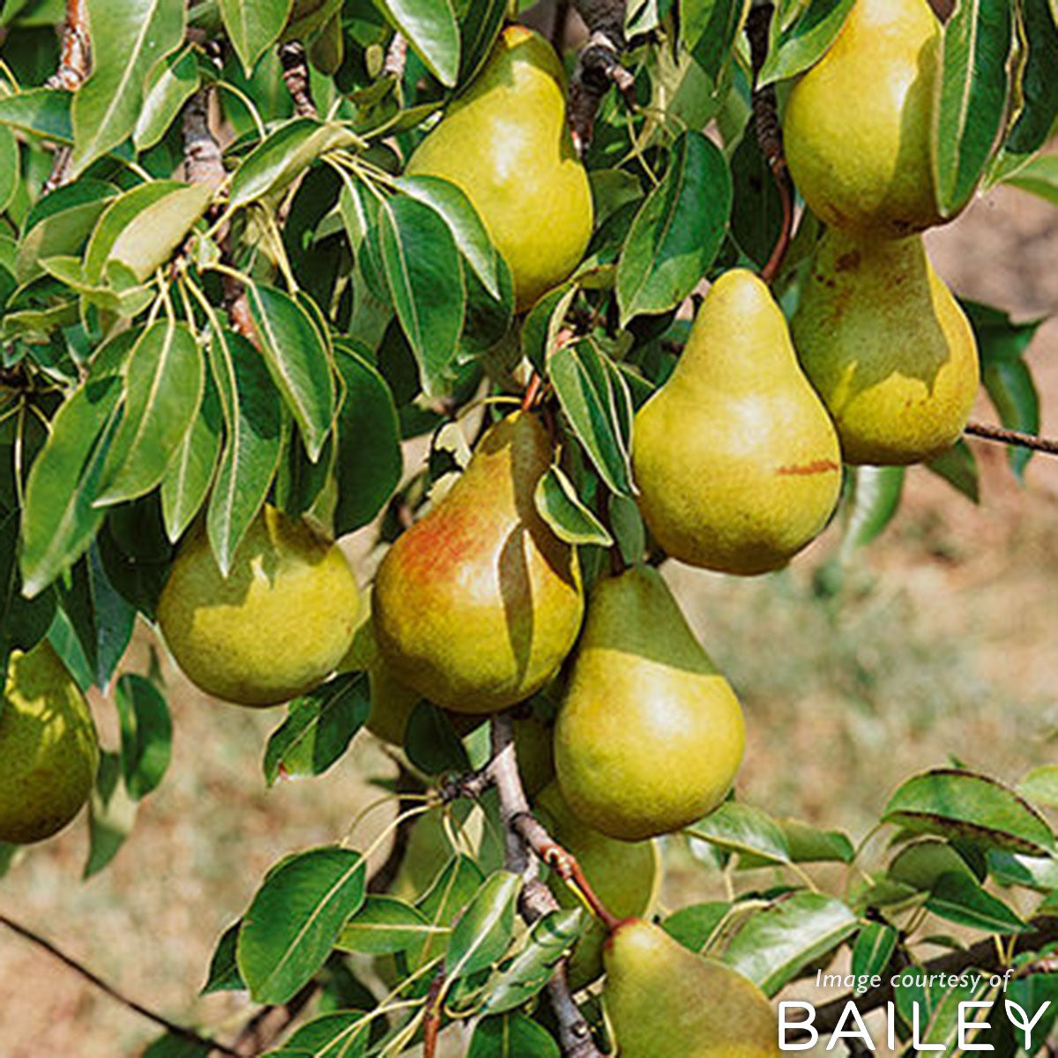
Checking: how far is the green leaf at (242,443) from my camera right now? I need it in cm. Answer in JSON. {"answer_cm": 84.3}
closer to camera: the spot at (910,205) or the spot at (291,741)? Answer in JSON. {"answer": "spot at (910,205)"}
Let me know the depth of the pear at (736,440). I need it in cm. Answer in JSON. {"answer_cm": 89.2}
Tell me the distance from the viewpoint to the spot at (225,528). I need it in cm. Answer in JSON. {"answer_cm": 84.4}
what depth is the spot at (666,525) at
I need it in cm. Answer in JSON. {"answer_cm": 89.4}
